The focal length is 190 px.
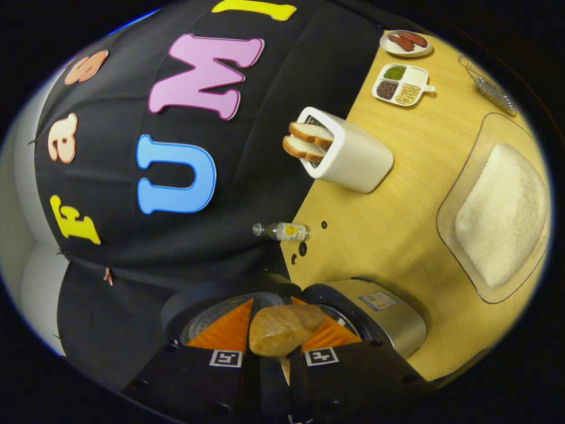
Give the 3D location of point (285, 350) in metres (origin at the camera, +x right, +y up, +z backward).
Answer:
(0.003, -0.077, -0.069)

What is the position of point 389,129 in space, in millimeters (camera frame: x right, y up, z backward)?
(257, 223, -352)

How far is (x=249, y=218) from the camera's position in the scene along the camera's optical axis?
0.746 m

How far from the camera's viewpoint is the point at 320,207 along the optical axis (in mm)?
602

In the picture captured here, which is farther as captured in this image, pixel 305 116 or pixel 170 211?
pixel 170 211

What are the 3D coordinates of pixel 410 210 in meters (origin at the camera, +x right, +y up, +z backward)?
(0.254, 0.005, -0.309)

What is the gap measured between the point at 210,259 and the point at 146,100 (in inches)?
32.60

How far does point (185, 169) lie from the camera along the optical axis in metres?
0.549

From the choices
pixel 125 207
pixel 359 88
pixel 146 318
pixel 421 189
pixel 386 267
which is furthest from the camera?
pixel 146 318

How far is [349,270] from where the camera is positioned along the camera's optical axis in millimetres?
451

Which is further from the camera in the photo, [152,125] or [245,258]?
[245,258]

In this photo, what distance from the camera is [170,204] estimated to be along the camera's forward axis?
0.600m

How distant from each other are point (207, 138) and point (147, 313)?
1050mm

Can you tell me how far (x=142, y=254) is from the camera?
0.707 meters

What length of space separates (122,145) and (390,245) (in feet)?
2.765

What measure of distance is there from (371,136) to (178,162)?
56.0 cm

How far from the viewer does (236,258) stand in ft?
2.943

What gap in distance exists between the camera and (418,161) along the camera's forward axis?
29.1 centimetres

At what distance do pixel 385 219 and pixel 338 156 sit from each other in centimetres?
19.5

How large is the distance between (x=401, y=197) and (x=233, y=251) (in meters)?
0.749

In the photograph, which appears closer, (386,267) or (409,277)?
(409,277)

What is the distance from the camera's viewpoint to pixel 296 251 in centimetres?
70.8

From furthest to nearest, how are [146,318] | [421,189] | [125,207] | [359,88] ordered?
1. [146,318]
2. [125,207]
3. [359,88]
4. [421,189]
